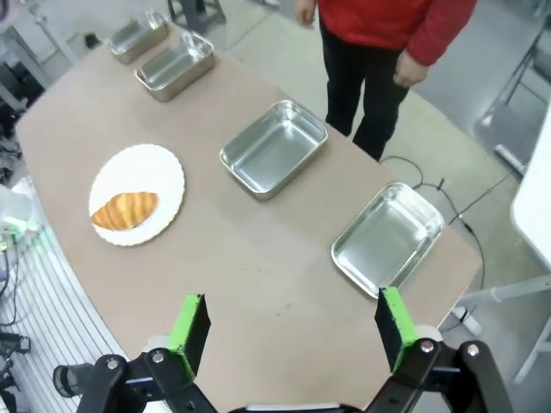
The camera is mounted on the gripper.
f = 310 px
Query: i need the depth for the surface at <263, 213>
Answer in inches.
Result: 22.2 in
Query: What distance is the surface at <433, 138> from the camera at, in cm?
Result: 158.3 cm
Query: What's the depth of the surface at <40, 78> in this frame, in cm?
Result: 155.0 cm
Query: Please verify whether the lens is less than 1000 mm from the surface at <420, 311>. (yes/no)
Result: yes
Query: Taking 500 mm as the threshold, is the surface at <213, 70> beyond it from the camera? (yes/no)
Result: yes
